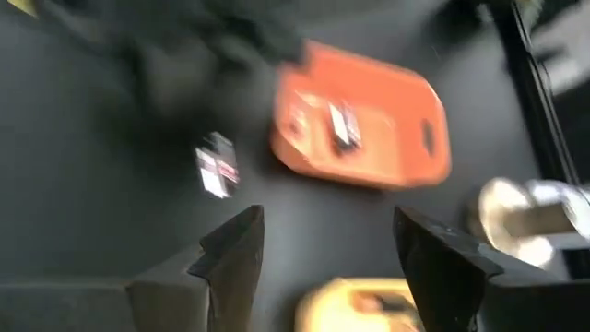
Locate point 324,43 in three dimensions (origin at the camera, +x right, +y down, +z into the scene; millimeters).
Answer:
(33, -143, 344)

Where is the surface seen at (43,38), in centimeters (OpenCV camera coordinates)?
(-20.4, -10.4, 23.9)

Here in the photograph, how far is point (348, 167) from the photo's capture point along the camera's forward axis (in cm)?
27.2

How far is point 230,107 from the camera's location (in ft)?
0.886

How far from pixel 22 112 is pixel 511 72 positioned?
58.7 centimetres

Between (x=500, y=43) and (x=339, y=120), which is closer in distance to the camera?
(x=339, y=120)

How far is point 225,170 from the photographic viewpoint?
0.816ft

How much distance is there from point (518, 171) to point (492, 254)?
0.383m

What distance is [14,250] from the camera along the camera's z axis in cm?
18.5

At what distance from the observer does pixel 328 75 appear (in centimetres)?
29.1

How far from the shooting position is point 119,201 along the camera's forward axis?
214mm

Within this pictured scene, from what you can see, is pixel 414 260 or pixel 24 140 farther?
pixel 24 140

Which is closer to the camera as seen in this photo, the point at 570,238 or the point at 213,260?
the point at 213,260

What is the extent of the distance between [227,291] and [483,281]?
0.179 ft

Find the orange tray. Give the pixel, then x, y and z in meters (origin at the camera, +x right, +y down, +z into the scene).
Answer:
(359,116), at (0.065, -0.053, 0.312)

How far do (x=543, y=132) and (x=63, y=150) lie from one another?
1.817 feet

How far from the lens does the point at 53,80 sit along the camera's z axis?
23.1 cm

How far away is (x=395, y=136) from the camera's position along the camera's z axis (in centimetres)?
30.9
